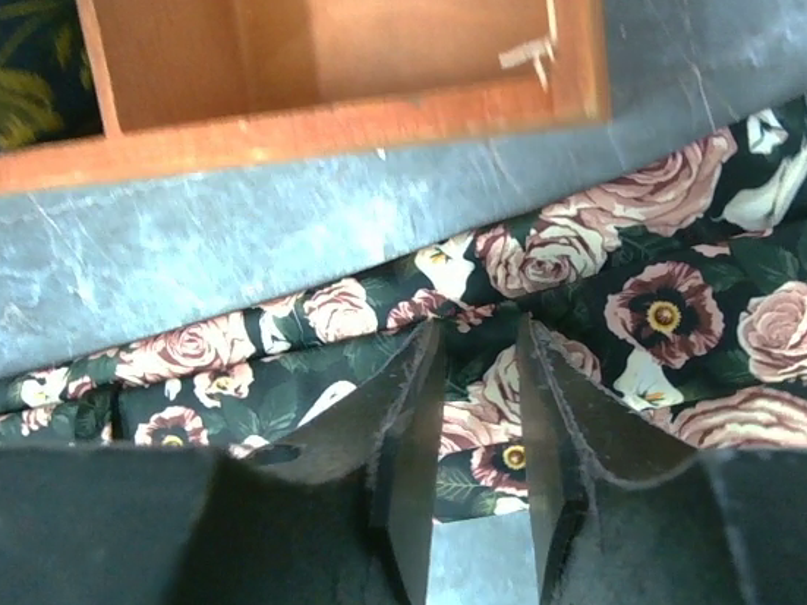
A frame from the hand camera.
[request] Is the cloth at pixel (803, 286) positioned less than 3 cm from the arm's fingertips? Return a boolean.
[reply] false
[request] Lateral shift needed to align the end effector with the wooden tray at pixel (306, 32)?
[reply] About 4.2 cm left.
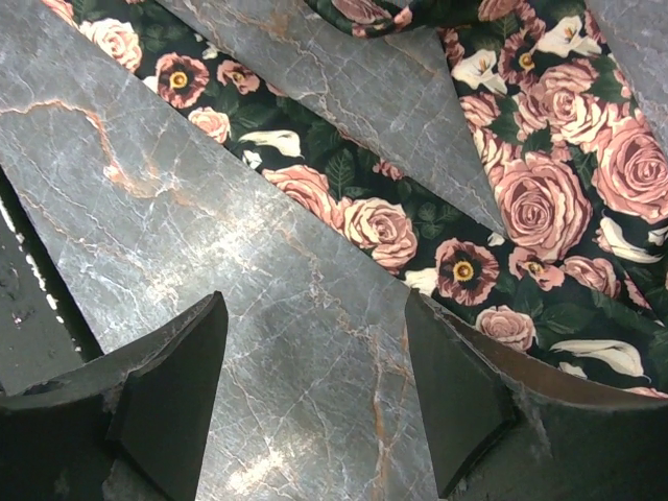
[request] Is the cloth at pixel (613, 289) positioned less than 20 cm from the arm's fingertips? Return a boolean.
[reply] true
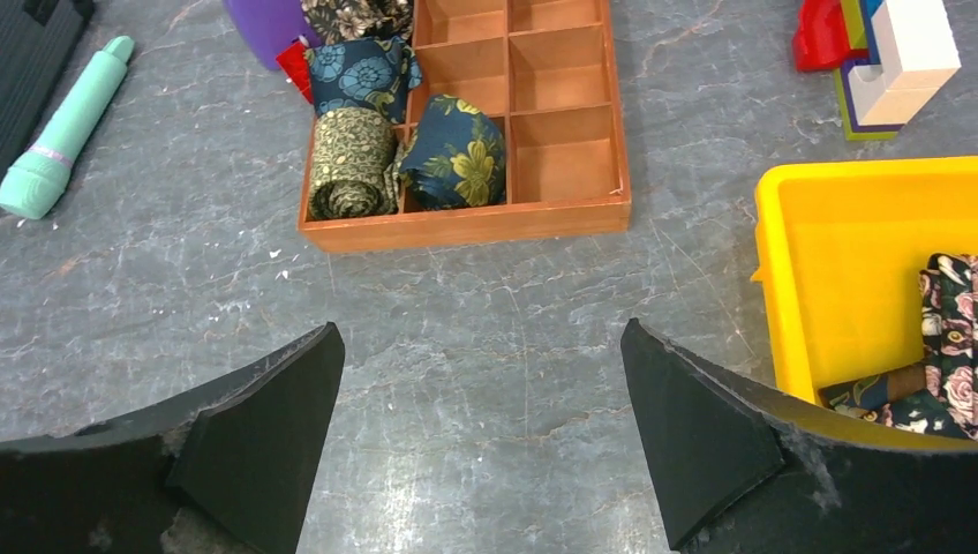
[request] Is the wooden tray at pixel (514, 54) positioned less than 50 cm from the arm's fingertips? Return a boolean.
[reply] true
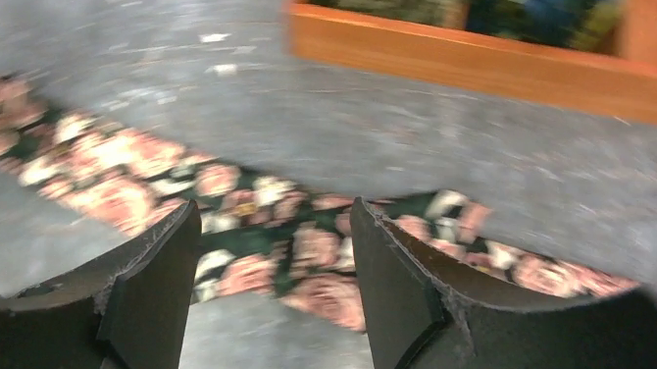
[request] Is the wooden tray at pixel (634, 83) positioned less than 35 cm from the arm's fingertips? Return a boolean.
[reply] true
